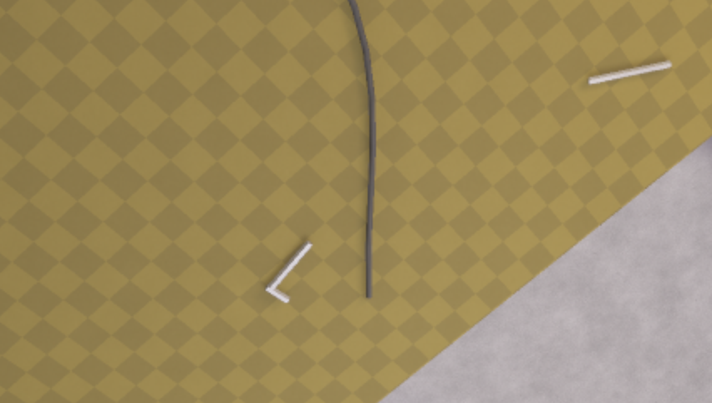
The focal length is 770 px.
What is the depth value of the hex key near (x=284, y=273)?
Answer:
42.8 centimeters.
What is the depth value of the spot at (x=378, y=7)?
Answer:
38.1 centimeters.
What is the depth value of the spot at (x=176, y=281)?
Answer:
42.5 centimeters.
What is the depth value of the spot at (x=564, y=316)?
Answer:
136.0 centimeters.
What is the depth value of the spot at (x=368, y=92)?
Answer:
39.5 centimeters.
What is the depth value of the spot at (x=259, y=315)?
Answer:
44.1 centimeters.
